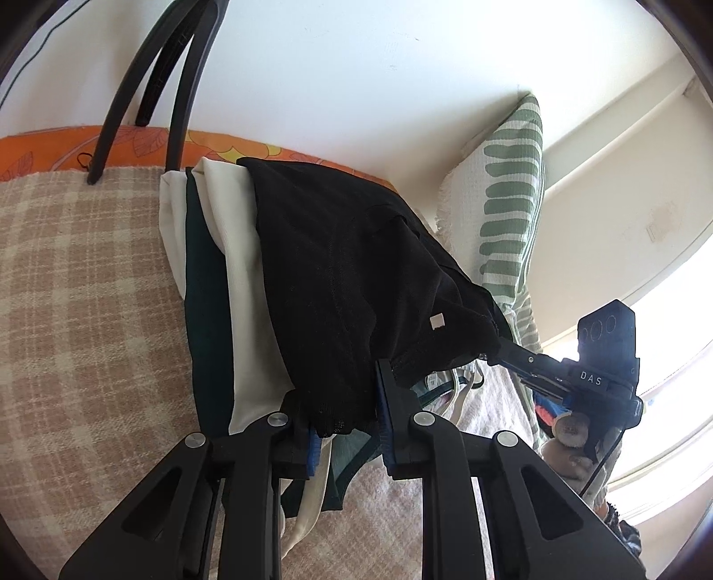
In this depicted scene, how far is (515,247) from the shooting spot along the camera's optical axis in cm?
45.2

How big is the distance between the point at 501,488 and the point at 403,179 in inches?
21.32

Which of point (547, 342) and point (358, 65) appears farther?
point (547, 342)

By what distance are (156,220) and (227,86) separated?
155 millimetres

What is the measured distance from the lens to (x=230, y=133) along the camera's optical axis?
9.33 inches

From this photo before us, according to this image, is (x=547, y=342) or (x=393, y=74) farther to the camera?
(x=547, y=342)

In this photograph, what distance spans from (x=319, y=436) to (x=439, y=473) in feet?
0.14

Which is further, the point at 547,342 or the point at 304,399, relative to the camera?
the point at 547,342

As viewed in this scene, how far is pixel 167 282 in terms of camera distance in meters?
0.13

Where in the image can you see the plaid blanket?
[80, 285]

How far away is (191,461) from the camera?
0.05m

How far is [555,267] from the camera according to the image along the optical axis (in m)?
0.95

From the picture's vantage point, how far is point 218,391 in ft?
0.32

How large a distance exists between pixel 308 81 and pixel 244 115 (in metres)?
0.08

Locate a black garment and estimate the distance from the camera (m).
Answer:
(356, 277), 0.136 m

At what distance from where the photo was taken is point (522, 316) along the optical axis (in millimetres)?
779

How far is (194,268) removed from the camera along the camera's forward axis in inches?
4.25

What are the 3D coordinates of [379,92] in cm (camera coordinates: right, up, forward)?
(3.4, 25.6, 27.5)

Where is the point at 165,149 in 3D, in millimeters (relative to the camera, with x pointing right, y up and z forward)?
(-158, 124, 167)
